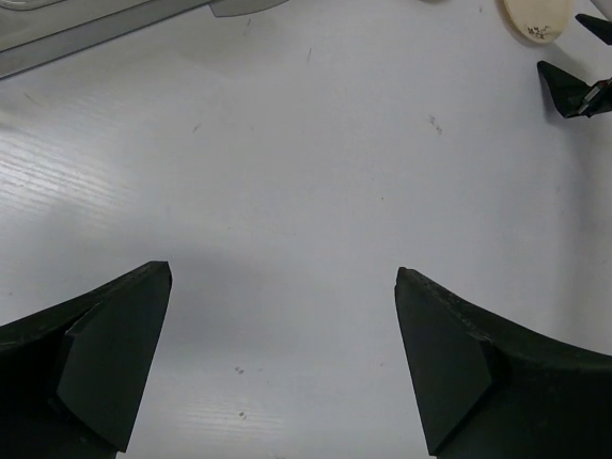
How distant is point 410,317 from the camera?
129 mm

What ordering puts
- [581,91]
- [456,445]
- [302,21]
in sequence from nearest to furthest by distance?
1. [456,445]
2. [302,21]
3. [581,91]

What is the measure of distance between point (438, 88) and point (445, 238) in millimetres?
174

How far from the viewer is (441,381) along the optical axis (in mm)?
102

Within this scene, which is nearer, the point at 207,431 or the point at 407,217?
the point at 207,431

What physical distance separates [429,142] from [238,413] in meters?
0.347

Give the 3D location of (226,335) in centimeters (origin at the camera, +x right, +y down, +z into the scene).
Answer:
(-6.9, 9.2, 36.4)

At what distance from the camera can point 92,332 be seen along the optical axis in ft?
0.310

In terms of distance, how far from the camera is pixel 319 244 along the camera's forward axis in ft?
1.338

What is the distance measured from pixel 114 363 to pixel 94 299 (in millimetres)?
18

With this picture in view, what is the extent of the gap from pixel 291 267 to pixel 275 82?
169 mm

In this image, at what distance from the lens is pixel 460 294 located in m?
0.514

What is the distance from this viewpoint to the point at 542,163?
589 millimetres

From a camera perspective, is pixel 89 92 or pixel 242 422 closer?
pixel 89 92

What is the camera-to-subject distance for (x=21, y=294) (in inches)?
11.23

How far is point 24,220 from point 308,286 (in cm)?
23.9

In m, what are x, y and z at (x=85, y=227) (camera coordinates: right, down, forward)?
(-0.162, -0.001, 0.304)

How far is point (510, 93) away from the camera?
0.548 metres

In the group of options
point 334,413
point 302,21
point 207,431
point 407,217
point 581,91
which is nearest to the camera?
point 207,431

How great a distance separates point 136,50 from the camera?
1.036ft

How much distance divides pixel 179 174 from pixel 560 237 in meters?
0.556

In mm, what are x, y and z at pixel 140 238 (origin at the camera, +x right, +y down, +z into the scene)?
(-129, 7, 324)

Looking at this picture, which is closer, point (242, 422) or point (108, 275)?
point (108, 275)
